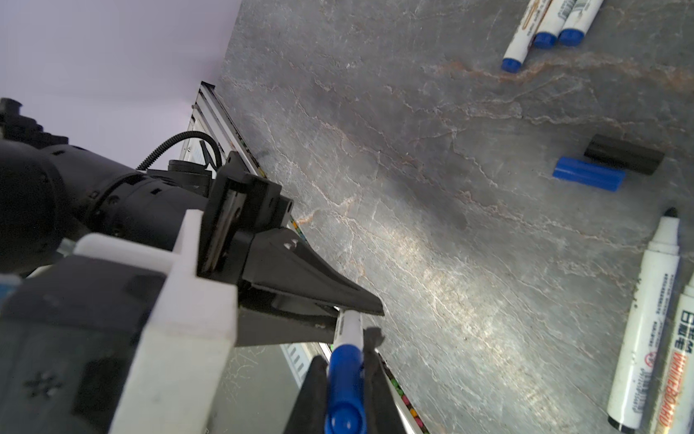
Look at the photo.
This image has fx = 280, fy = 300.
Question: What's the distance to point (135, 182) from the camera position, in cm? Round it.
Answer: approx. 16 cm

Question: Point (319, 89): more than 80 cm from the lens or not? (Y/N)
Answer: N

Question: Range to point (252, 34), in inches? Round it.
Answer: approx. 18 in

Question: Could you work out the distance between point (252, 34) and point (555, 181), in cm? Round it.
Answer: approx. 49 cm

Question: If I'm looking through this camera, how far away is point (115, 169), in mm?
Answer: approx. 156 mm

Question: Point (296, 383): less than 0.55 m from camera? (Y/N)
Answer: Y

